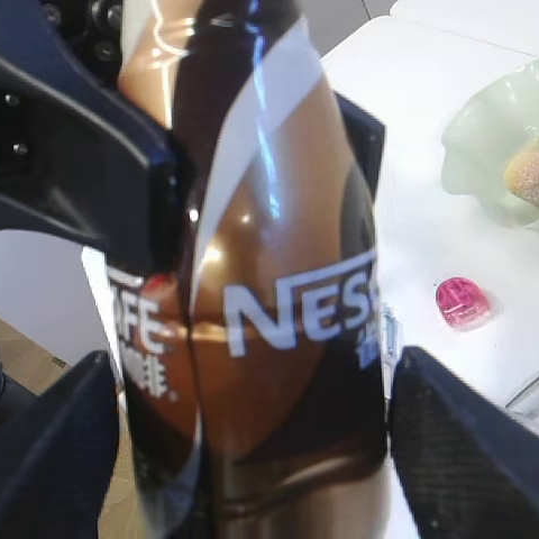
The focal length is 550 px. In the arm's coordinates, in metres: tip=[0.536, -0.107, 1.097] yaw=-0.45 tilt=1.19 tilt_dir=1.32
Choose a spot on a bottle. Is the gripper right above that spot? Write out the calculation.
Bottle: pixel (249, 347)
Spot straight below the gripper: (250, 363)
Gap right in the picture ~ 0.011 m
Gap up in the picture ~ -0.012 m, ignoring height (the point only appears above the landing spot because of the viewpoint)
Picture right, in the arm's axes = (cos(yaw), sin(yaw)) = (cos(-0.45), sin(-0.45)) = (0.900, -0.435)
Picture up, in the arm's axes = (-sin(yaw), cos(yaw)) = (0.435, 0.900)
Move = gap right * picture right + gap up * picture up = 0.011 * (0.900, -0.435) + (-0.012) * (0.435, 0.900) = (0.005, -0.016) m
Goal = tip + move = (0.536, -0.107) + (0.005, -0.016) = (0.541, -0.123) m
Distance to move = sqrt(0.005**2 + (-0.016)**2) = 0.017 m
Lined up (within 0.02 m)? 0.017 < 0.02, so yes
